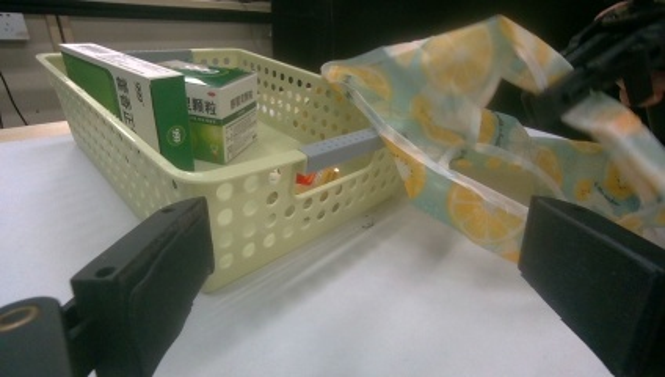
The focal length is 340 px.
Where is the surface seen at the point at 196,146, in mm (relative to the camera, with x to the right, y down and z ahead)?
(-132, -41, 329)

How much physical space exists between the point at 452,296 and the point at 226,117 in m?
0.242

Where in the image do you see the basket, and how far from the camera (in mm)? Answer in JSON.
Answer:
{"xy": [236, 189], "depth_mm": 172}

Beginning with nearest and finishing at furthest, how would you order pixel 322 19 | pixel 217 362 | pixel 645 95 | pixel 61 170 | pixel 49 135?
pixel 217 362 < pixel 645 95 < pixel 61 170 < pixel 49 135 < pixel 322 19

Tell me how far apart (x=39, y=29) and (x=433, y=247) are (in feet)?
4.735

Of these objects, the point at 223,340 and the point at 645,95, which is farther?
the point at 645,95

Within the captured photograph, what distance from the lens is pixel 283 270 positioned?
0.223 m

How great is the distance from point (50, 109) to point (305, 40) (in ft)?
3.232

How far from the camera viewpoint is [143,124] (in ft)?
0.860

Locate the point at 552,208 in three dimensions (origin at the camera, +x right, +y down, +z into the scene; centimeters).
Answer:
(5.1, 0.4, 7.8)

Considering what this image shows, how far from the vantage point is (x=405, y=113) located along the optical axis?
260 millimetres

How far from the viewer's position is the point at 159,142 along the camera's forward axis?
261mm

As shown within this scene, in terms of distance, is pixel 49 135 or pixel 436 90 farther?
pixel 49 135

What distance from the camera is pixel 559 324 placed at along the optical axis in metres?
0.213

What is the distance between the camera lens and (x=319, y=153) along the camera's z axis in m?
0.192

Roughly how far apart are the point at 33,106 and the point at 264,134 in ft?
4.090

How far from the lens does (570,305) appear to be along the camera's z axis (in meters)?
0.074

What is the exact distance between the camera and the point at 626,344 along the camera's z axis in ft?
0.199
